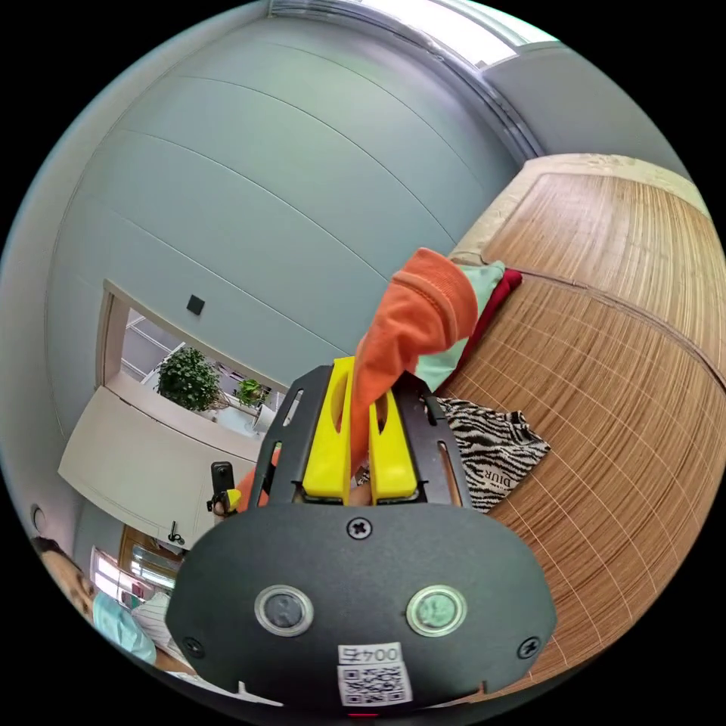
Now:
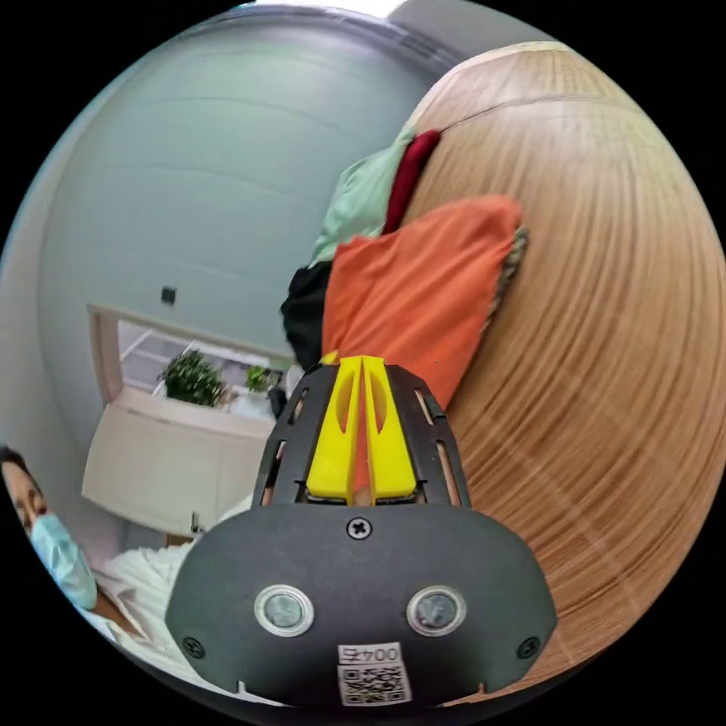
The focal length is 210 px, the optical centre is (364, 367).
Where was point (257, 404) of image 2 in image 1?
[244, 418]
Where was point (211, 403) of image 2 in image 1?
[201, 408]
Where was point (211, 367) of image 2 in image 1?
[209, 371]
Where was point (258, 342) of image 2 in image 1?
[272, 376]
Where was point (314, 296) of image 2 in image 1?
hidden
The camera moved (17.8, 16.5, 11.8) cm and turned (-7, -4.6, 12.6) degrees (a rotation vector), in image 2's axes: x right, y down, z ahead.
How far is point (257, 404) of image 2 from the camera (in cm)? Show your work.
In image 1: (244, 418)
Lens distortion: too large to triangulate
Depth ≈ 238.2 cm
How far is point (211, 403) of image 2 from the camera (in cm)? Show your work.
In image 1: (201, 408)
Lens distortion: too large to triangulate
Depth ≈ 191.2 cm
